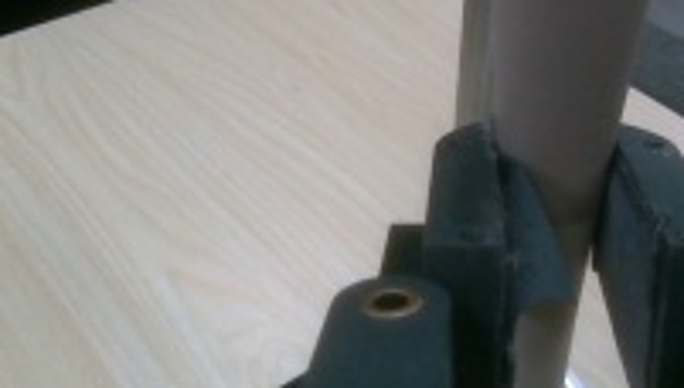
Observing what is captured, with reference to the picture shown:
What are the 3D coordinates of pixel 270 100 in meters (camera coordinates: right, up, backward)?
(-0.050, 0.070, -0.561)

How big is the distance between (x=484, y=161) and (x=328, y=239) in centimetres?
37.7

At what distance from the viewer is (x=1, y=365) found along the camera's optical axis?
16.39 inches

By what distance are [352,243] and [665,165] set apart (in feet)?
1.248

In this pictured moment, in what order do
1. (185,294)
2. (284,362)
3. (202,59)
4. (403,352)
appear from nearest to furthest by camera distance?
(403,352) < (284,362) < (185,294) < (202,59)

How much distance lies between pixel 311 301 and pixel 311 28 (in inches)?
10.79

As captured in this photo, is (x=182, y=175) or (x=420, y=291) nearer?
(x=420, y=291)

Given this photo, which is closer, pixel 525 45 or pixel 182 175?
pixel 525 45

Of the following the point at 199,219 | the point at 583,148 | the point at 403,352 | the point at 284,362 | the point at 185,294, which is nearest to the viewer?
the point at 403,352

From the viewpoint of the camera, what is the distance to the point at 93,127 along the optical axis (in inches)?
21.34

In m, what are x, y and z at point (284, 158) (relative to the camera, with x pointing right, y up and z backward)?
(-0.037, 0.025, -0.517)

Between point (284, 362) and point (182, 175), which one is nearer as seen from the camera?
point (284, 362)

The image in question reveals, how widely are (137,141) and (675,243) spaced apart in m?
0.493

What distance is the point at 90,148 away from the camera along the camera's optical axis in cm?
52.8

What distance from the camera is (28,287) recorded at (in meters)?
0.450

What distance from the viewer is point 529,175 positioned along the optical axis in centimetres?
9.0

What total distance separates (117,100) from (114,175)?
7.8 cm

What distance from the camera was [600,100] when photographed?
80 millimetres

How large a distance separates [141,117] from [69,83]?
0.068 m

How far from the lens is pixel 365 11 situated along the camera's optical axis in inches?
25.30

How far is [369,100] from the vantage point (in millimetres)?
559

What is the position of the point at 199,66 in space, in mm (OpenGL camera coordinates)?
(-106, 99, -590)

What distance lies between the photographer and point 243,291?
0.442m
